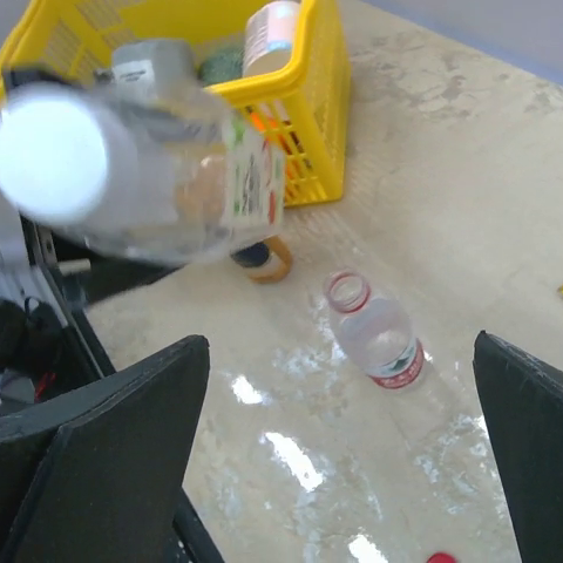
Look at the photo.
[request] Project the fingertip-to-bottle at (x=372, y=327) vector onto the approach axis: how long is it?
[reply] Approx. 4.6 in.
[request] How far should I advance the hand so its fingertips are level with the white cap at (x=61, y=151)?
[reply] Something like 1.6 in.
[request] Is the white cap at (x=61, y=151) positioned to the left or right of the gripper in this frame?
[reply] I'd say left.
[request] Is the bottle at (x=372, y=327) rightward of where the gripper currently is? (Y/N)
[reply] Y
